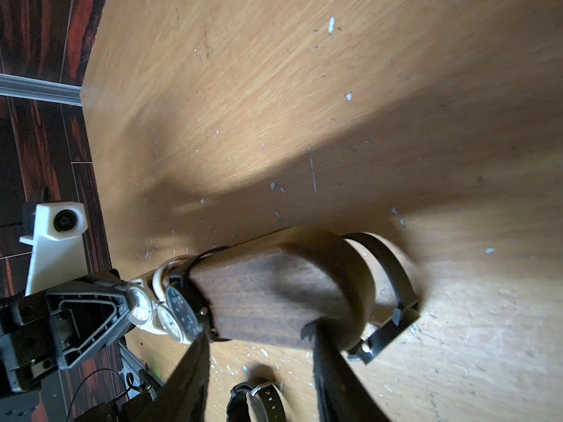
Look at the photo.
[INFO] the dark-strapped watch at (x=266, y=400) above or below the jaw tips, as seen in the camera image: Below.
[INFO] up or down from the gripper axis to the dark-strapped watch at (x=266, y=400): Down.
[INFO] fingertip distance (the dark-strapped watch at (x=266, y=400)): 6.9 inches.
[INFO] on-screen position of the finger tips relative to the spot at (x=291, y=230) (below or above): Below.
